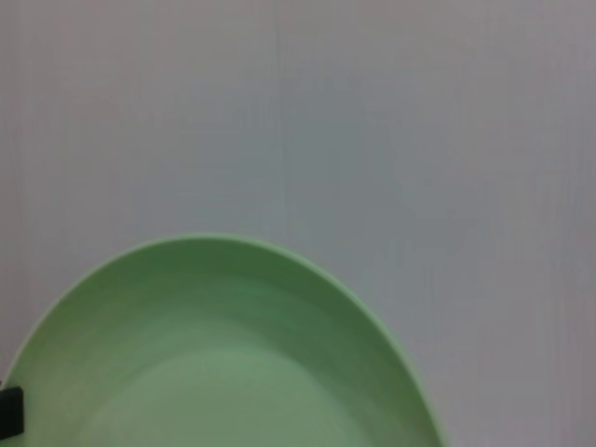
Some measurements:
- How far from the camera would you say point (x=198, y=128) is? Reply in plain English.
- I'd estimate 35.1 cm.
- Estimate how far from the lens point (x=18, y=295) is. Reply in plain English.
- That's 36.8 cm.
- How far back from the lens is point (x=32, y=154)? Reply in plain English.
- 36.8 cm, roughly.
- camera to point (x=142, y=182) distance pls
Reply in plain English.
- About 35.6 cm from the camera.
- Tell me the distance between the camera and point (x=414, y=200). Reply in plain English.
- It's roughly 33.5 cm from the lens.
- Point (x=518, y=384) — depth? Reply in plain English.
- It's about 32.4 cm away.
- Distance from camera to point (x=182, y=193): does it exceed 70 cm? Reply YES or NO.
- NO
- How far does point (x=518, y=384) sit from point (x=182, y=193)? Reply in plain English.
- They're about 22.9 cm apart.
